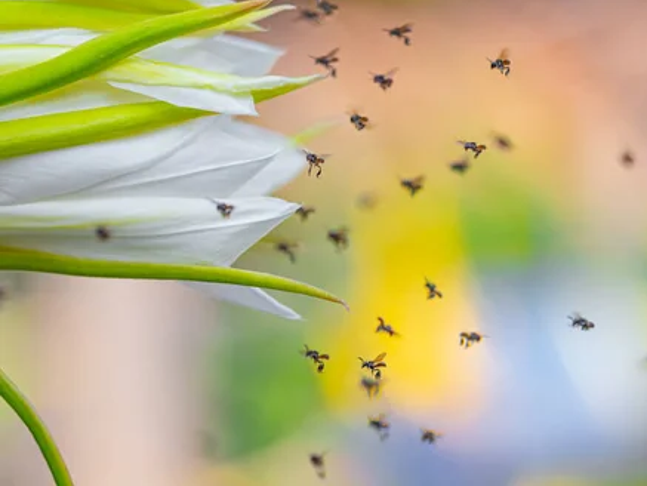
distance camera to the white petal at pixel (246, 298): 0.25 m
